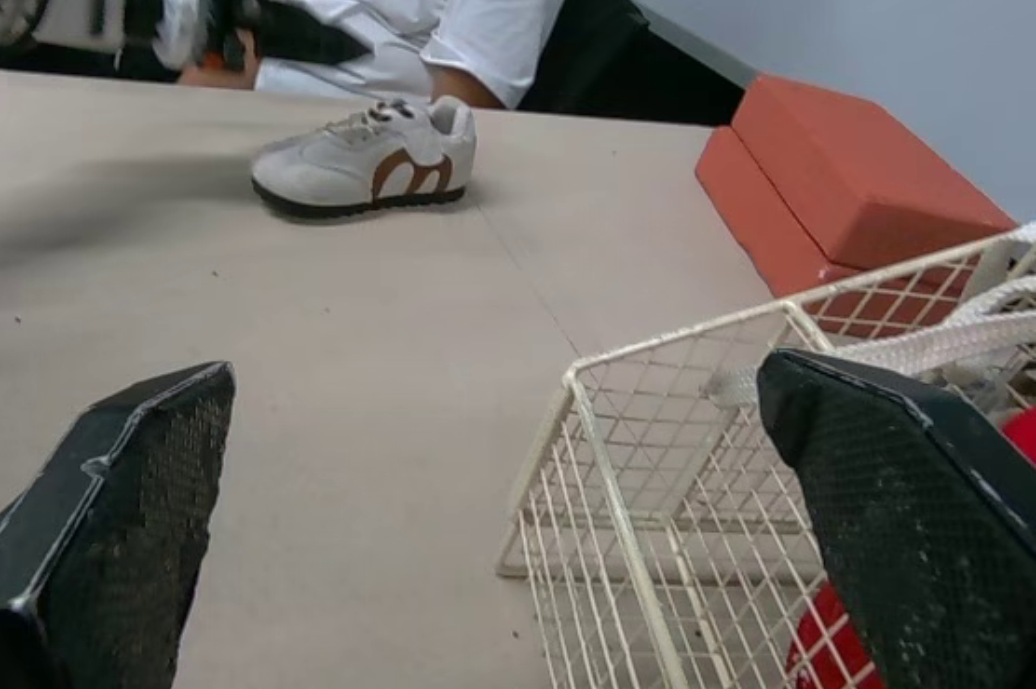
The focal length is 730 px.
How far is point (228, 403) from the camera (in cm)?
9.9
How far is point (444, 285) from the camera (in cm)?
43.1
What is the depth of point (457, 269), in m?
0.45
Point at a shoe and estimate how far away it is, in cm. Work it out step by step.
Pixel: (395, 155)
Opposite edges: (251, 173), (475, 145)
Size in the image = sqrt((475 - 251)**2 + (173 - 145)**2) = 226 px
Actual size ~ 14.7 cm
Distance = focal length * actual size / size in the image = 730 * 14.7 / 226 = 47.5 cm
